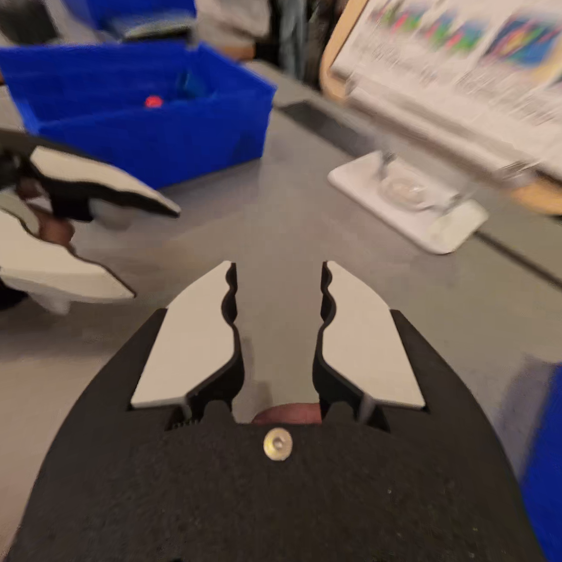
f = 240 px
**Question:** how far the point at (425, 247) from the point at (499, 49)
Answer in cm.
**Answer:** 20.0

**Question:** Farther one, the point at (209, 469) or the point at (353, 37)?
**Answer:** point at (353, 37)

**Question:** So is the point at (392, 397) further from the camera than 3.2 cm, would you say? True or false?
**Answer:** True.

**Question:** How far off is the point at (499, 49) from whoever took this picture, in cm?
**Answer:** 21.3

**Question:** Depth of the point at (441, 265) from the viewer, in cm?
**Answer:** 31.5

